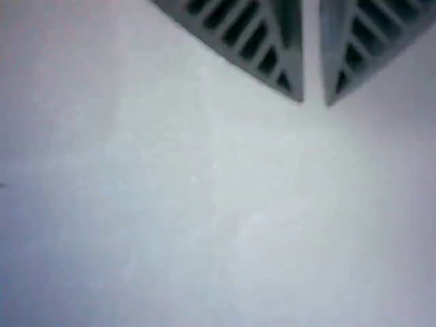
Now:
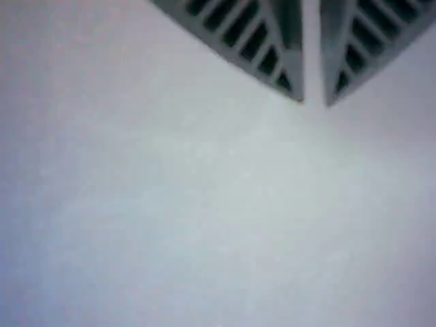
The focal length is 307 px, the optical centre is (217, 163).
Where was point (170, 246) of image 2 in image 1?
[130, 277]
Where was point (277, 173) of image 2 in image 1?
[213, 175]
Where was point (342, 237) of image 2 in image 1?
[287, 217]
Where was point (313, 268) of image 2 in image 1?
[268, 255]
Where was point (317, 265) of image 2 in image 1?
[270, 251]
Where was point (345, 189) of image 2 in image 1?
[279, 171]
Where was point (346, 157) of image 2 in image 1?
[272, 141]
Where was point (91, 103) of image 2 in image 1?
[26, 163]
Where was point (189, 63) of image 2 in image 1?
[108, 97]
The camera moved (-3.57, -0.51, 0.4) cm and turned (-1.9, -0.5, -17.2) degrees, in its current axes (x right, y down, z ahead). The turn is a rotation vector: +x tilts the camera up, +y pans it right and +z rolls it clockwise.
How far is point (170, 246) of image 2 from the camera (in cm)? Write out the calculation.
In image 1: (130, 277)
Lens distortion: small
Without the rotation = (130, 277) rotated by (1.9, 0.5, 17.2) degrees = (106, 236)
Disparity in x = 106 - 170 = -64 px
Pixels from centre = 106 - 217 = -111 px
Depth = (focal length * move right - pixels from centre * move ahead) / disparity = (307 * (-3.57) - (-111) * 0.4) / (-64) = (-1095.99 - (-44.4)) / (-64) = -1051.59 / (-64) = 16.4 cm
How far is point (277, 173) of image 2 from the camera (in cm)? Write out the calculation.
In image 1: (213, 175)
Lens distortion: small
Without the rotation = (213, 175) rotated by (1.9, 0.5, 17.2) degrees = (214, 164)
Disparity in x = 214 - 277 = -63 px
Pixels from centre = 214 - 217 = -3 px
Depth = (focal length * move right - pixels from centre * move ahead) / disparity = (307 * (-3.57) - (-3) * 0.4) / (-63) = (-1095.99 - (-1.2)) / (-63) = -1094.79 / (-63) = 17.4 cm
